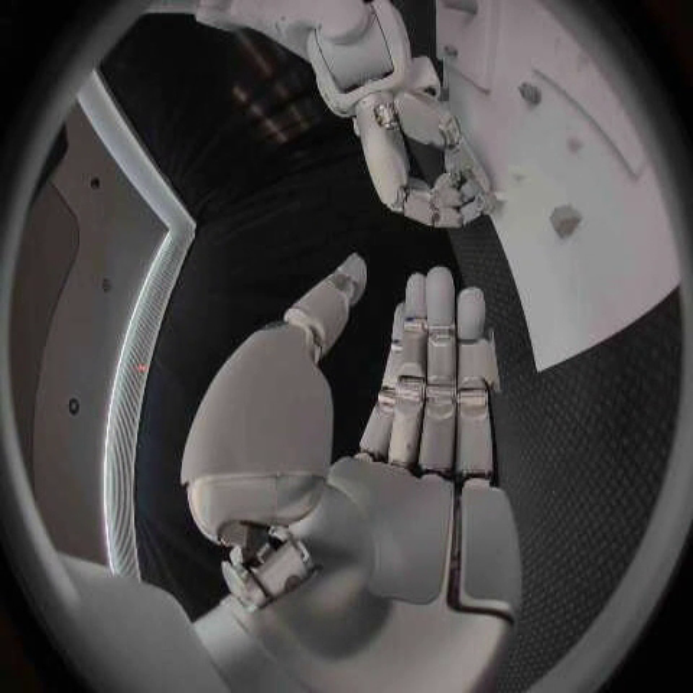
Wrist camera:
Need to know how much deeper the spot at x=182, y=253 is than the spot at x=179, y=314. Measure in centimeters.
17.1 centimeters

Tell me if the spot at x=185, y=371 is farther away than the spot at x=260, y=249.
no

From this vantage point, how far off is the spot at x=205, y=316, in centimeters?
98.7 centimeters

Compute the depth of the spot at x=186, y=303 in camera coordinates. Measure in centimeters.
106.9 centimeters

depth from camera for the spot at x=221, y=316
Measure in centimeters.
95.9 centimeters

